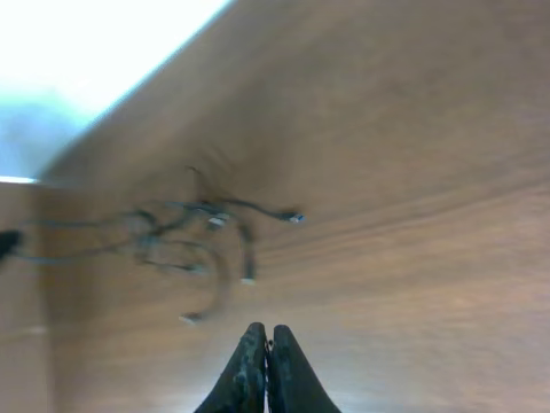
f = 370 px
* **sensor-to-spot at pixel x=46, y=24 distance (centimetres):** 55.4
* **sensor-to-spot at pixel x=22, y=41 distance (centimetres):** 57.5
* **sensor-to-spot at pixel x=539, y=48 distance (centimetres):** 33.4
* **sensor-to-spot at pixel x=219, y=240 distance (centimetres):** 58.2
* **sensor-to-spot at pixel x=42, y=187 distance (centimetres):** 102.5
* **sensor-to-spot at pixel x=256, y=38 distance (centimetres):** 54.6
* **the spot at pixel x=350, y=140 camera depth (centimetres):** 44.9
* **the spot at pixel x=219, y=240 / the spot at pixel x=256, y=38 distance (centimetres):** 30.8
